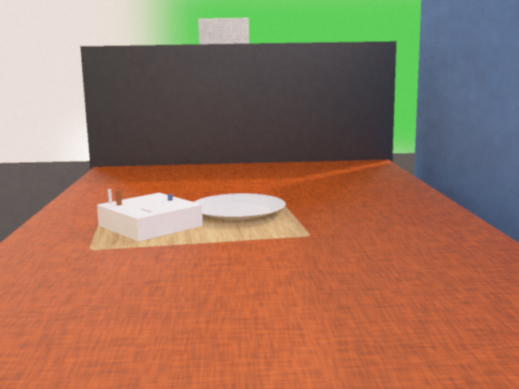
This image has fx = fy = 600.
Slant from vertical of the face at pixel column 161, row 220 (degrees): 0°
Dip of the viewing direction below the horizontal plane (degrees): 13°
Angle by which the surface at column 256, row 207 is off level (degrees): 2°
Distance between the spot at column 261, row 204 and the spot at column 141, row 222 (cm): 28.6 cm
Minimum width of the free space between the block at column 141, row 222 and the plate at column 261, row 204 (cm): 1.2 cm
